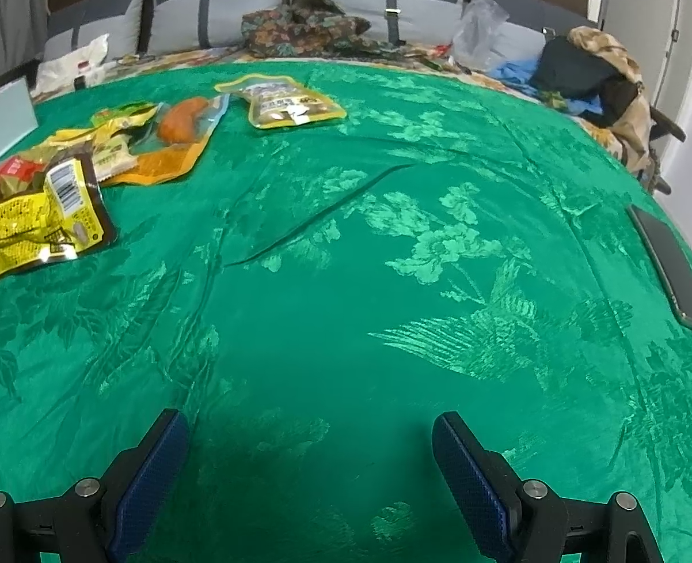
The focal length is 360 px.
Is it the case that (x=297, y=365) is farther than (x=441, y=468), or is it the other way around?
(x=297, y=365)

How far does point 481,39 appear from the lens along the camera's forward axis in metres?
1.012

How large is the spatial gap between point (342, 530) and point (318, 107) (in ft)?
1.084

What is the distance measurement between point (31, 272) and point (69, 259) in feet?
0.106

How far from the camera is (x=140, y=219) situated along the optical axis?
8.02 inches

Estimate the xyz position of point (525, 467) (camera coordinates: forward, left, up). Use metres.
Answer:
(0.118, -0.077, -0.073)

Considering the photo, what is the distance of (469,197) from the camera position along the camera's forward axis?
25.0cm

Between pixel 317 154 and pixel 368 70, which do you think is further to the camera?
pixel 368 70

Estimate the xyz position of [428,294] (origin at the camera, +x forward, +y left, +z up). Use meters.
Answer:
(0.178, -0.042, -0.006)

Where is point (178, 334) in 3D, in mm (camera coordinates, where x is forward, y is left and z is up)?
(147, 76, -23)

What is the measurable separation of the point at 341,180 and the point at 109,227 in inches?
6.18

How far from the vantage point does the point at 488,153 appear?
1.035 ft

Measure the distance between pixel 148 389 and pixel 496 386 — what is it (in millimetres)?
151

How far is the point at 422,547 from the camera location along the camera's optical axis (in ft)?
0.317

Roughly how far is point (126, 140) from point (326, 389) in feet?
0.962

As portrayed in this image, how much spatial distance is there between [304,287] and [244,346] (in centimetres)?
4.3

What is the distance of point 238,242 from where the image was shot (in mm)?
192

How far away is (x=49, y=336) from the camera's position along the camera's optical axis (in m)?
0.136

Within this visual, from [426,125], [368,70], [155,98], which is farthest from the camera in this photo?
[368,70]

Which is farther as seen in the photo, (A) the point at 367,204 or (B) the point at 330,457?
(A) the point at 367,204

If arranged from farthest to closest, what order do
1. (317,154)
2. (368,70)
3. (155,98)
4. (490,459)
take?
(368,70)
(155,98)
(317,154)
(490,459)

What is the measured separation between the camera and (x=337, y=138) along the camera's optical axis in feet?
0.978

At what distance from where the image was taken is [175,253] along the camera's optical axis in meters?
0.183
